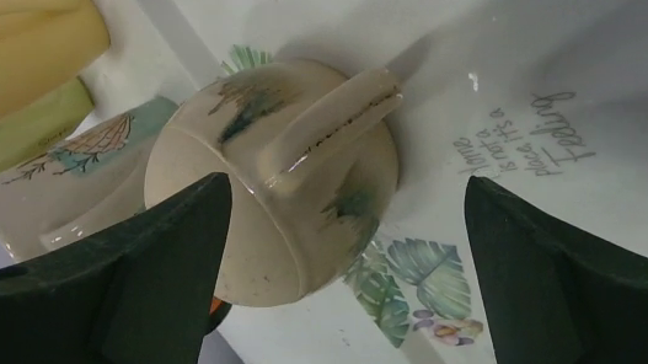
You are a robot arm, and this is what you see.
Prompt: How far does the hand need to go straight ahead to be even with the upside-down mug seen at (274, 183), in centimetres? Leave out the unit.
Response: 0.9

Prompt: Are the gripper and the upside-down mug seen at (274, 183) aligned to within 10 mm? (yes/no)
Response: no

